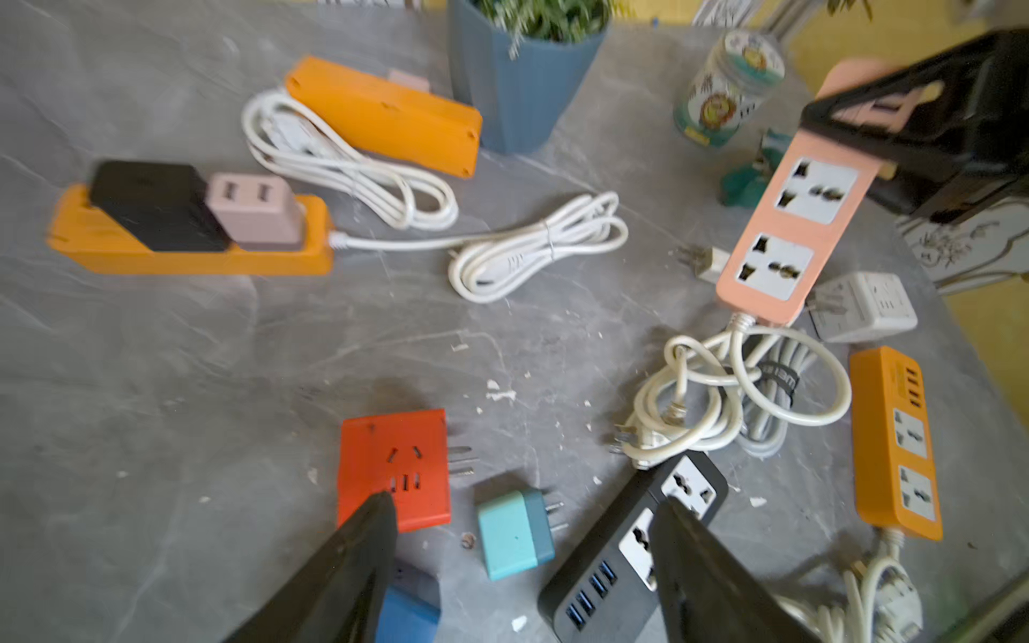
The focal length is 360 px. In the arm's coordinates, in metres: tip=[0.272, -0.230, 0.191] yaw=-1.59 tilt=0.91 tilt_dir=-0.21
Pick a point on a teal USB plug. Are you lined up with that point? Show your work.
Teal USB plug: pixel (516, 528)
Going straight down, the gripper lands at: (458, 495)
Gap right in the image ~ 0.036 m
Gap up in the image ~ -0.018 m
Image right, in the arm's axes = (cos(yaw), sin(yaw)) = (cos(-1.59), sin(-1.59)) = (-0.019, -1.000)
Image up, in the arm's axes = (-sin(yaw), cos(yaw)) = (1.000, -0.019)
Move = gap right * image right + gap up * image up = 0.036 * (-0.019, -1.000) + (-0.018) * (1.000, -0.019) = (-0.019, -0.036) m
Goal = tip + move = (0.272, -0.230) + (-0.019, -0.036) = (0.253, -0.266) m
Distance to move = sqrt((-0.019)**2 + (-0.036)**2) = 0.041 m
Lined up (within 0.02 m)? 0.041 >= 0.02, so no
